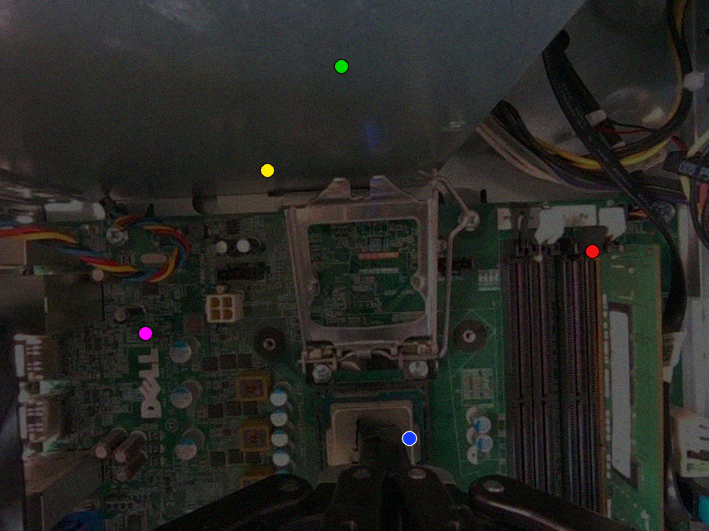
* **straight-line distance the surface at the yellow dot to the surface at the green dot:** 7.2 cm
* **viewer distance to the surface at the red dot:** 14.7 cm
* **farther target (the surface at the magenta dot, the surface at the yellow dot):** the surface at the magenta dot
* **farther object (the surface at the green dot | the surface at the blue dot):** the surface at the blue dot
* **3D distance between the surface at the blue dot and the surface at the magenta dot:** 10.5 cm
